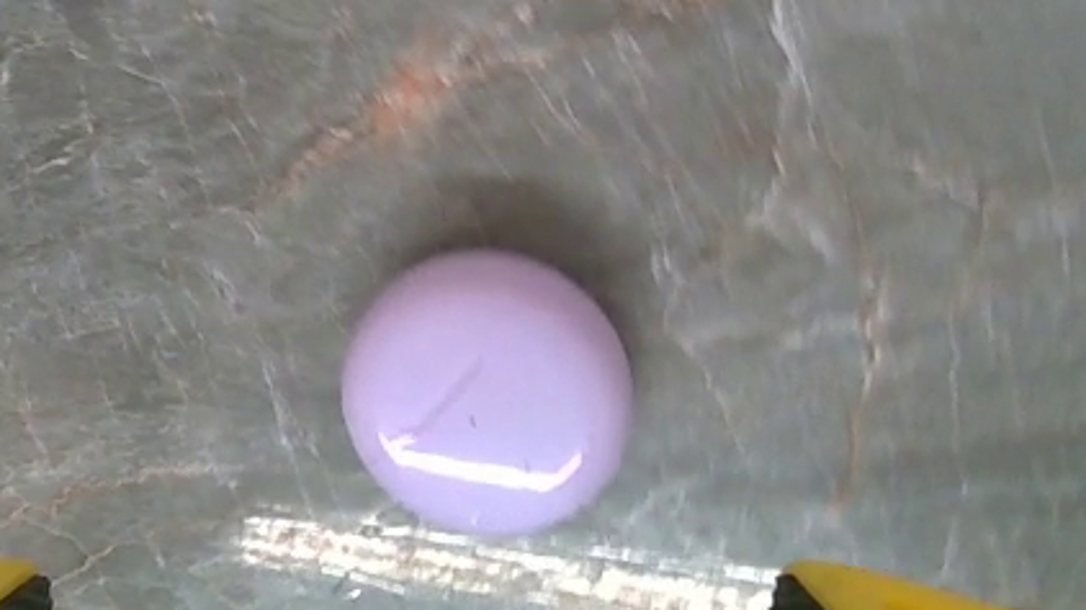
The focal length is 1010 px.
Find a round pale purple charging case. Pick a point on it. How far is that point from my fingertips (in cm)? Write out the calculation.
Where the fingertips would meet: at (408, 606), depth ~ 9.3 cm
Round pale purple charging case: at (487, 384), depth ~ 16.1 cm
Forward = object depth - fingertip depth = 16.1 - 9.3 = 6.8 cm
Right of the fingertips ~ 1.3 cm
Down from the fingertips ~ -1.0 cm
Distance = sqrt(forward**2 + right**2 + down**2) = sqrt(6.8**2 + 1.3**2 + (-1.0)**2) = 7.0 cm
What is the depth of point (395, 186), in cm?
18.0
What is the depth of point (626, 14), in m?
0.162
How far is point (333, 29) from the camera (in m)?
0.175
